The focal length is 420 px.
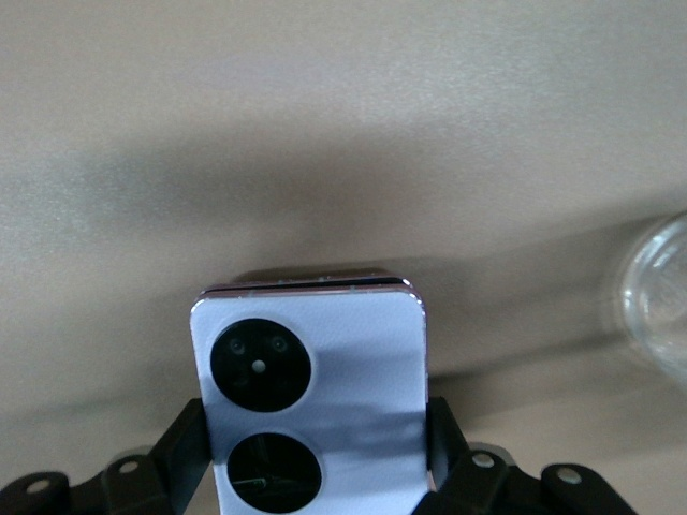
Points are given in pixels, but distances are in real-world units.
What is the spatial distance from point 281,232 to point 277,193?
0.52 inches

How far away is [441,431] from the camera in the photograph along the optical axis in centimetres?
12.6

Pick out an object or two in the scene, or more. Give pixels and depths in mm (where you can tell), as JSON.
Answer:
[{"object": "clear glass dish", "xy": [658, 312]}, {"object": "phone", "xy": [312, 376], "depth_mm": 130}]

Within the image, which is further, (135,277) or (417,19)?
(135,277)

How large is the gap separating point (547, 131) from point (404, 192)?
50 mm

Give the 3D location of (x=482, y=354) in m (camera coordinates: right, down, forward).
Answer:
(0.051, 0.036, 0.154)

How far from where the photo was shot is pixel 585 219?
0.14 meters

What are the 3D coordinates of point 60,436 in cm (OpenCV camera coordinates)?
(-11.5, 7.1, 16.6)

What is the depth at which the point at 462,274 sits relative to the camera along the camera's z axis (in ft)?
0.48

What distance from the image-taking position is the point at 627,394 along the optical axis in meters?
0.16

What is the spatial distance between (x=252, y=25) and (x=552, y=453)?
19.1cm

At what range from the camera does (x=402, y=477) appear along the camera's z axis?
136mm

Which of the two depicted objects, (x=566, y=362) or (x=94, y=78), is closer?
(x=94, y=78)

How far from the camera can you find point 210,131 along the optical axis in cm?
13.6

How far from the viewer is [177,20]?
12.7 cm

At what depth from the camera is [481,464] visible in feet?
0.35

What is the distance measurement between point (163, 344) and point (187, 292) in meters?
0.02

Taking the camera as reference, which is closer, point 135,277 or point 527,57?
point 527,57
